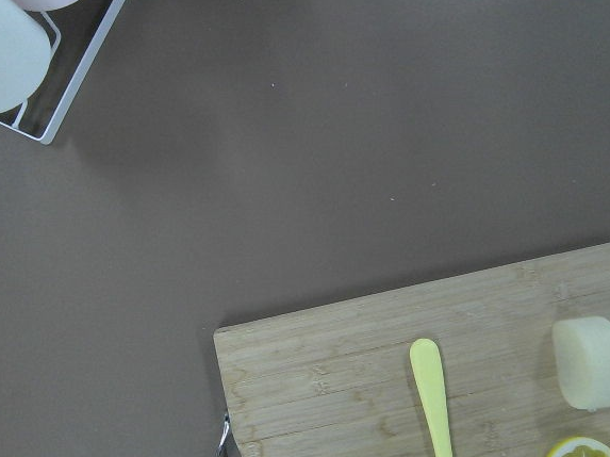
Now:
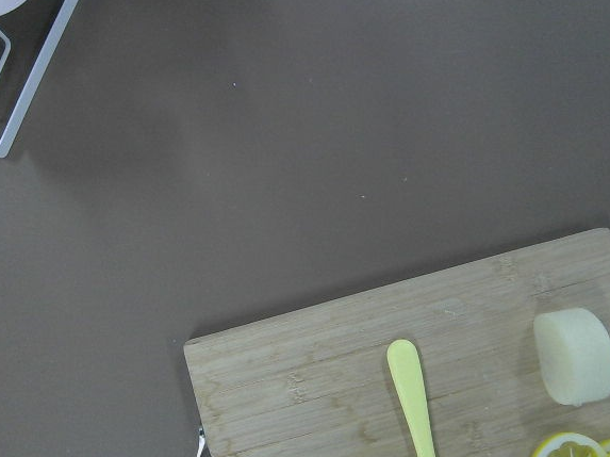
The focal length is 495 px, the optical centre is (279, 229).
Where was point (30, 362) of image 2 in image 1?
[63, 342]
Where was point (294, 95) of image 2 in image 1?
[330, 98]
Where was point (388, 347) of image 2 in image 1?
[410, 345]
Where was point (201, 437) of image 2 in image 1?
[226, 422]
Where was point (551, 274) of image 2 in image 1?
[572, 282]
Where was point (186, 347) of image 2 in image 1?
[216, 335]
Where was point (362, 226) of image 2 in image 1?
[390, 227]
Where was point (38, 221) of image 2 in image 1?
[79, 206]
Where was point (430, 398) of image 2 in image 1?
[449, 397]
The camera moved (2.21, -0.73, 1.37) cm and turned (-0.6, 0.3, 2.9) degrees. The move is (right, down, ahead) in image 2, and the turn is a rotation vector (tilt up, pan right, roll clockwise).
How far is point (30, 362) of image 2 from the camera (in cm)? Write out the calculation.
In image 1: (63, 342)
Lens distortion: small
Corrected for the turn = (63, 342) rotated by (0.6, -0.3, -2.9) degrees = (66, 348)
Parallax in x = 66 − 30 = 36 px
Pixels from centre = 66 − 279 = -213 px
Depth = (focal length × move right − pixels from centre × move ahead) ÷ parallax = (495 × 2.21 − (-213) × 1.37) ÷ 36 = (1093.95 − (-291.81)) ÷ 36 = 1385.76 ÷ 36 = 38.5 cm
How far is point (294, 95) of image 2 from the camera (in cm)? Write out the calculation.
In image 1: (330, 98)
Lens distortion: small
Corrected for the turn = (330, 98) rotated by (0.6, -0.3, -2.9) degrees = (321, 90)
Parallax in x = 321 − 294 = 27 px
Pixels from centre = 321 − 279 = 42 px
Depth = (focal length × move right − pixels from centre × move ahead) ÷ parallax = (495 × 2.21 − 42 × 1.37) ÷ 27 = (1093.95 − 57.54) ÷ 27 = 1036.41 ÷ 27 = 38.4 cm
